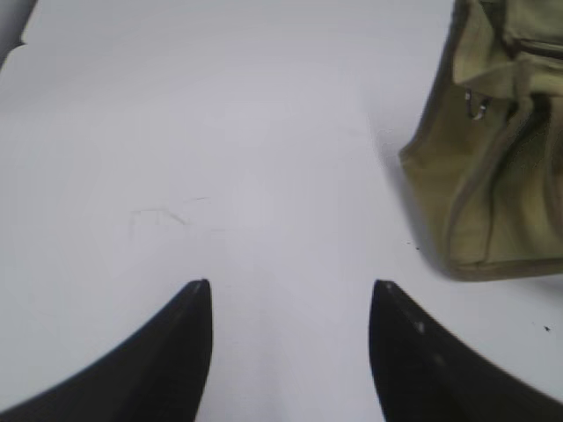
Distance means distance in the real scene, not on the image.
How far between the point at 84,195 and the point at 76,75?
0.532ft

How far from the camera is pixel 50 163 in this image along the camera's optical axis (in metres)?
0.347

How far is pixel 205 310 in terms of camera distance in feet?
0.358

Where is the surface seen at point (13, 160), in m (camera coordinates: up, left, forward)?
(0.031, 0.215, 0.346)

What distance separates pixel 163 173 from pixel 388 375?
285 mm

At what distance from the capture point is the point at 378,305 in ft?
0.351

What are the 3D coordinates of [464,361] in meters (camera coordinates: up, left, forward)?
(-0.029, -0.032, 0.078)

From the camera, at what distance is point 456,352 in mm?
82

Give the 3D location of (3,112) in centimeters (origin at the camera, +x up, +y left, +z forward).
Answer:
(7.6, 24.8, 38.5)

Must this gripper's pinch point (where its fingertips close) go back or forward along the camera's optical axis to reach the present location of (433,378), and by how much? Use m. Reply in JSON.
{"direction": "back", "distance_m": 0.046}

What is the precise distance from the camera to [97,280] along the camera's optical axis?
28.4 cm

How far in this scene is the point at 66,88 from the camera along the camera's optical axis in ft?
1.350

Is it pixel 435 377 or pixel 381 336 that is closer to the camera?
pixel 435 377

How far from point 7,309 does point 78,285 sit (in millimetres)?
43

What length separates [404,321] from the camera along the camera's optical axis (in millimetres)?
93

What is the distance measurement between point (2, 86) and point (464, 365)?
46.8 centimetres

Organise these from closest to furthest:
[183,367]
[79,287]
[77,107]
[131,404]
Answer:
[131,404] → [183,367] → [79,287] → [77,107]

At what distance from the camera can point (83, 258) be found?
11.79 inches

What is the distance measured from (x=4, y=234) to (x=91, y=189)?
0.065 metres

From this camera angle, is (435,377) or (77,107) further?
(77,107)

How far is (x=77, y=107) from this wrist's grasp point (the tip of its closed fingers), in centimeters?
35.1

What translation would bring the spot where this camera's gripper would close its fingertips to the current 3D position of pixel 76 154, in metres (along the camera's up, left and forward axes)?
(0.069, 0.171, 0.234)

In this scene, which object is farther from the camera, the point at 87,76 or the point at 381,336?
the point at 87,76

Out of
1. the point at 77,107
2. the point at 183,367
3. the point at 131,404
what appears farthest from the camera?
the point at 77,107

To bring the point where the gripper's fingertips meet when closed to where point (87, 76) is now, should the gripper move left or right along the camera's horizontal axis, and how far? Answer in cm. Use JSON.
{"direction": "left", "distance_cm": 19.4}

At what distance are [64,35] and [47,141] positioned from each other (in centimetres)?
17.8

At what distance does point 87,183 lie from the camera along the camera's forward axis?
33.6 centimetres
